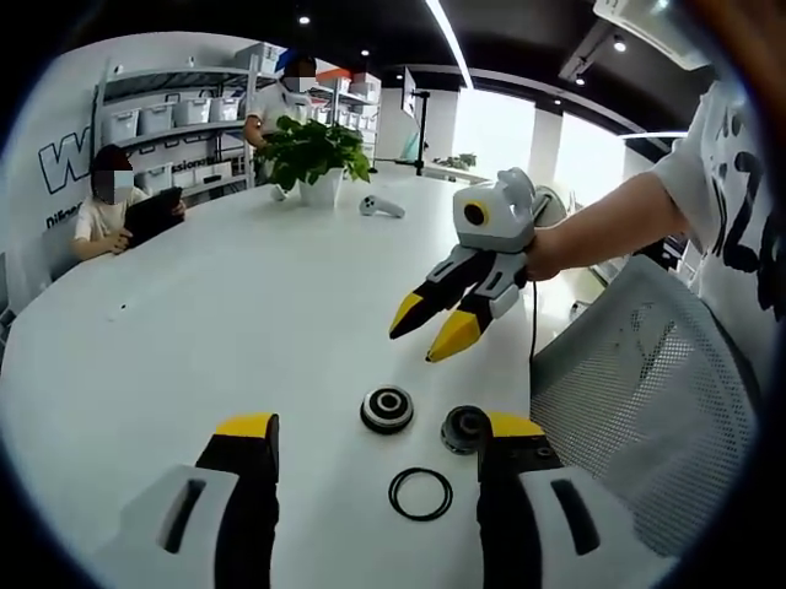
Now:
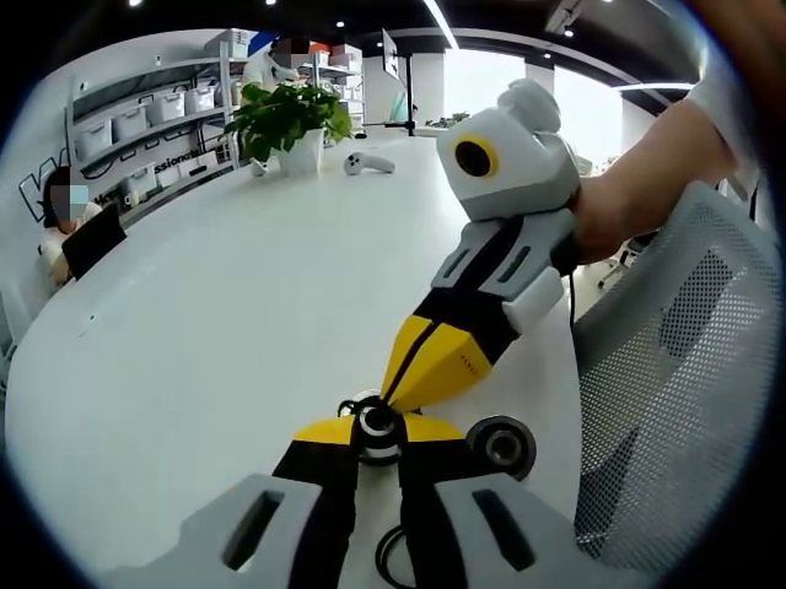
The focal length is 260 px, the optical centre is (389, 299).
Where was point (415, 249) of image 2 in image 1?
hidden
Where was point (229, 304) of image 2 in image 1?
[271, 317]
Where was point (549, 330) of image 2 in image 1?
[512, 359]
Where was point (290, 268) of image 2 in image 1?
[321, 295]
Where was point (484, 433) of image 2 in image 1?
[456, 416]
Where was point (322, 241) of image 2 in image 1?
[345, 276]
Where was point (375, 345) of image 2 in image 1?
[388, 358]
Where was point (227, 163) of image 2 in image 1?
[241, 177]
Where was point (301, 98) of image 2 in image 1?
[329, 137]
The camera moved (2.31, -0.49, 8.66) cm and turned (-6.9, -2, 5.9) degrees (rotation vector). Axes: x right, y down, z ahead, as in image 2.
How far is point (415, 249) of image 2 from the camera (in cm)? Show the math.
Match in image 1: hidden, so can't triangulate
Estimated depth: about 29.2 cm
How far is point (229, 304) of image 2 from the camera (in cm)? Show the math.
Match in image 1: (271, 317)
Lens distortion: too large to triangulate
Estimated depth: about 22.5 cm
